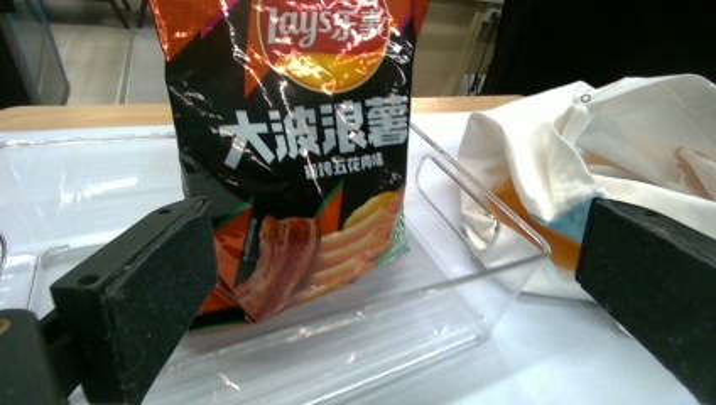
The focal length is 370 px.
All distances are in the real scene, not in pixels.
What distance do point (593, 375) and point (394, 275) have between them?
0.454 feet

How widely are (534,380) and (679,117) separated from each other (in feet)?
1.108

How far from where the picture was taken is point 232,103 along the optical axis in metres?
0.146

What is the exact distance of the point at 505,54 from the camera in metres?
1.497

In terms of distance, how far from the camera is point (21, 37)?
130.0 cm

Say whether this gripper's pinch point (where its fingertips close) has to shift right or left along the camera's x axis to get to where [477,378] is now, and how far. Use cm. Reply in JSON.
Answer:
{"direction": "right", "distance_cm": 6.0}

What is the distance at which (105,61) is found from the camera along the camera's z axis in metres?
2.140

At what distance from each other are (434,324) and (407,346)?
26 millimetres

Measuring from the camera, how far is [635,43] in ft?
3.812

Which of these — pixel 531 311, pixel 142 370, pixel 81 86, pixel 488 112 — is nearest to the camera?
pixel 142 370

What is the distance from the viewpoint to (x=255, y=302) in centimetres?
17.7

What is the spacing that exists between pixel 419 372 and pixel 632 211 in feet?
0.542

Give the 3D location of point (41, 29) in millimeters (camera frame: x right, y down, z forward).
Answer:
(-1354, -742, 1559)

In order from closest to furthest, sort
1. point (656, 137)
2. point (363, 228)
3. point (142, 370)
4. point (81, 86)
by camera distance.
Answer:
point (142, 370) → point (363, 228) → point (656, 137) → point (81, 86)

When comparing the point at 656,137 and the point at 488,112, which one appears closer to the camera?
the point at 488,112

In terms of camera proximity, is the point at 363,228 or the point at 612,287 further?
the point at 363,228

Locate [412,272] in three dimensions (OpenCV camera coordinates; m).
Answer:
(0.041, 0.052, 0.272)

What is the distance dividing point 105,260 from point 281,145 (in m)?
0.101

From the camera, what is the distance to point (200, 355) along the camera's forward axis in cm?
19.8

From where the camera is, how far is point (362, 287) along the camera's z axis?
0.831ft

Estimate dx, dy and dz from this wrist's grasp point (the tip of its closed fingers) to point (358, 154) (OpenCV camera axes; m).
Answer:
(-0.009, -0.025, 0.063)

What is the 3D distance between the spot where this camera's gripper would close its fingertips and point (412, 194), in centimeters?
24.4

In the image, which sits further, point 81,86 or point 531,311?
point 81,86

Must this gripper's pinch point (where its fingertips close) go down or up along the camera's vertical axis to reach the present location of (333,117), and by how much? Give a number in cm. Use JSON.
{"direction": "up", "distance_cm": 4.0}

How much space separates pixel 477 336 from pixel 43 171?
1.177 feet

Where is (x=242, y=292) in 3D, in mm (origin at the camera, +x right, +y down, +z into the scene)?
(-55, 43, 173)

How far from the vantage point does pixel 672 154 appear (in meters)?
0.409
